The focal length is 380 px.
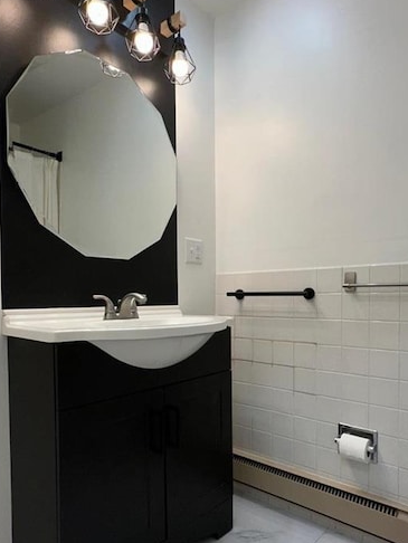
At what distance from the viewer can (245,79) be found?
6.39 feet

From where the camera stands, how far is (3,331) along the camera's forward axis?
1200 mm

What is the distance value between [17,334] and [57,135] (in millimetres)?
736

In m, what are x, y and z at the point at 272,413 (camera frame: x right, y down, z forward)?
(0.32, 0.67, 1.72)

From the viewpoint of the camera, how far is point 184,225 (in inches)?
74.0

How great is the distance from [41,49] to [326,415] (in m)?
1.74

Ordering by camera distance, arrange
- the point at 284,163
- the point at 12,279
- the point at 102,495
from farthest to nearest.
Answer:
the point at 284,163, the point at 12,279, the point at 102,495

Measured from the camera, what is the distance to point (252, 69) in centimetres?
193

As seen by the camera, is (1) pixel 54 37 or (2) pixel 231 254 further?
(2) pixel 231 254

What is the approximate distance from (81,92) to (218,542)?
5.96 feet

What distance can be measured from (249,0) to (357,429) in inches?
78.7

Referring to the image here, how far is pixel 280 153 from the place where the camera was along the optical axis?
1.79 metres

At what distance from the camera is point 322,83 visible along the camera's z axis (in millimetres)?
1675

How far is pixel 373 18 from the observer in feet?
5.10

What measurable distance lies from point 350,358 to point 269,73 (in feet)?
4.35

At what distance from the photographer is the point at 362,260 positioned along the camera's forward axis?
4.99ft

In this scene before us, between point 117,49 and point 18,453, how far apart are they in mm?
1554

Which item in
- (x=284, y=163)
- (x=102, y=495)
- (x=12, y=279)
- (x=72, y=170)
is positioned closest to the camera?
(x=102, y=495)

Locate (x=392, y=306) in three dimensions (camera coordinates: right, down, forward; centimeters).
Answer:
(71, 14, 142)

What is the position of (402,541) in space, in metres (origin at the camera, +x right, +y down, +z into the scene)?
(0.72, 0.98, 1.29)

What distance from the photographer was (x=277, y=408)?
171 centimetres

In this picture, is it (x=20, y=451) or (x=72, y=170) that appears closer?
(x=20, y=451)

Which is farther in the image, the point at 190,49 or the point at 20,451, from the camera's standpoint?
the point at 190,49
